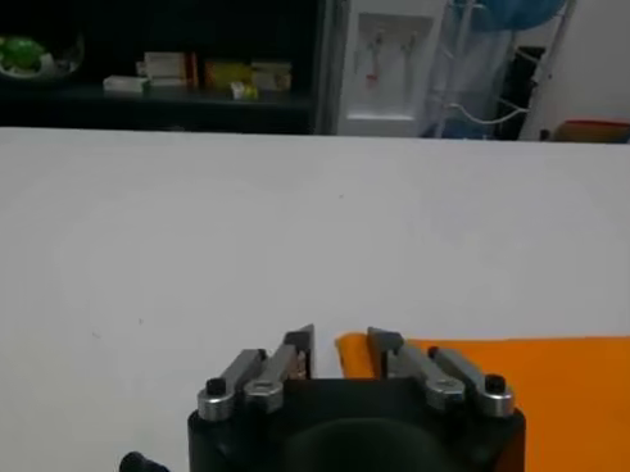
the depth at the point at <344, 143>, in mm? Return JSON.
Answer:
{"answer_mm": 436}
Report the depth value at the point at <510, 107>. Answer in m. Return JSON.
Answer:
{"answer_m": 1.694}
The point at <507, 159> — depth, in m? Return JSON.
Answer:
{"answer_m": 0.435}
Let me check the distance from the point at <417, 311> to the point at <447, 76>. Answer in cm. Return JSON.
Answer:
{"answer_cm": 172.6}
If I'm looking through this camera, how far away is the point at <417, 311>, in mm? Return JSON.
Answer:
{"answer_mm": 250}
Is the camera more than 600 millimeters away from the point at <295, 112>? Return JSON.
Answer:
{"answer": true}
